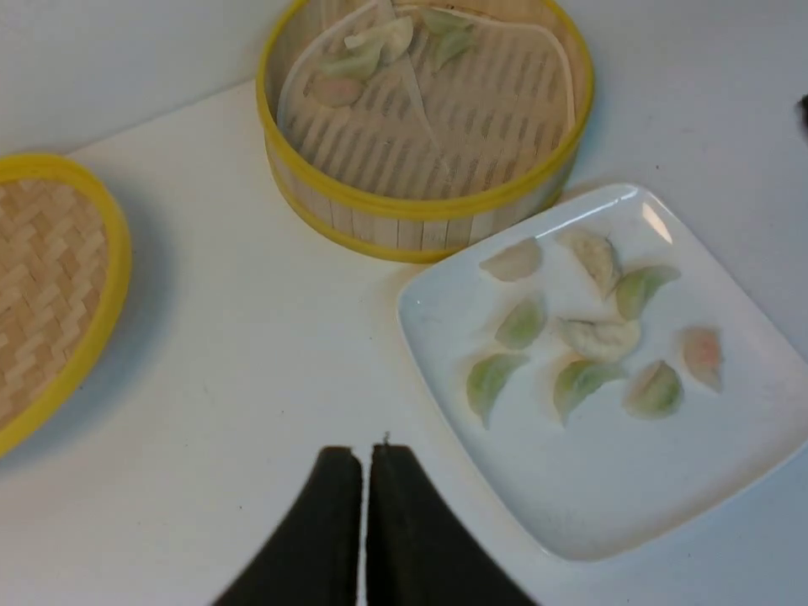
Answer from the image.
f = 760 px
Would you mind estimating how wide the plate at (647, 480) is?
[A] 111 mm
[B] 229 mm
[B] 229 mm
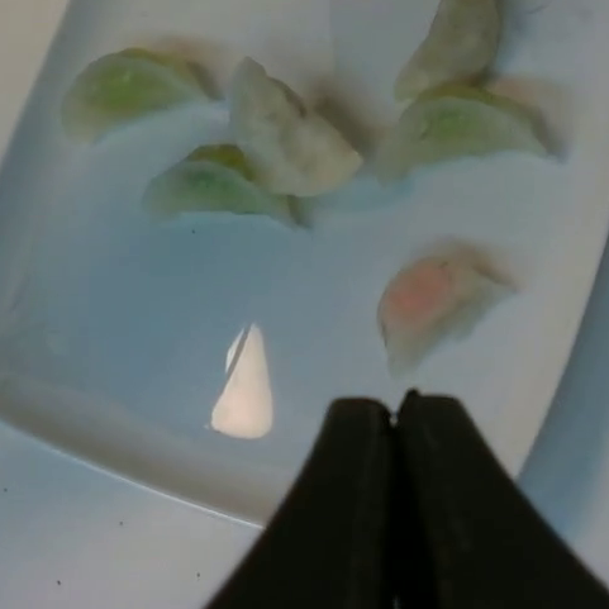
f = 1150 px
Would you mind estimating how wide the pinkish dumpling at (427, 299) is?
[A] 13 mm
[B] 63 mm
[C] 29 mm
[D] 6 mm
[C] 29 mm
